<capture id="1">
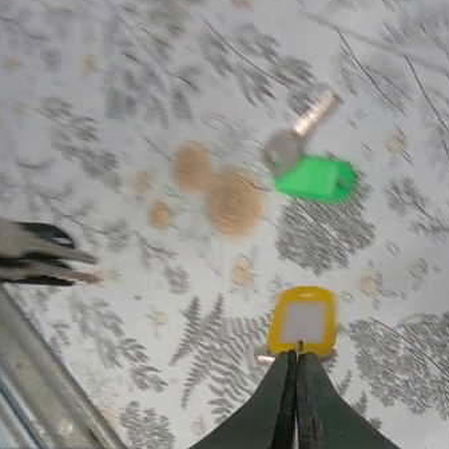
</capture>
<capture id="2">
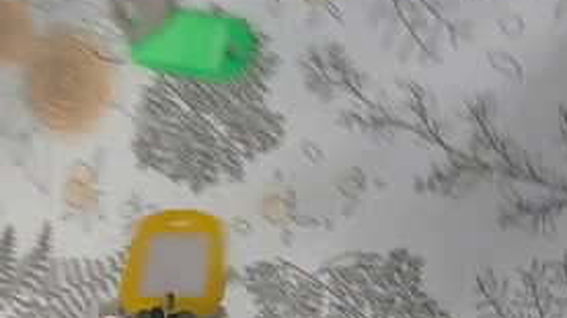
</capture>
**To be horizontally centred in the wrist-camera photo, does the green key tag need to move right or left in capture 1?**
Left.

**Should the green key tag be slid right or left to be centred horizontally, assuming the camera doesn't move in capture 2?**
Right.

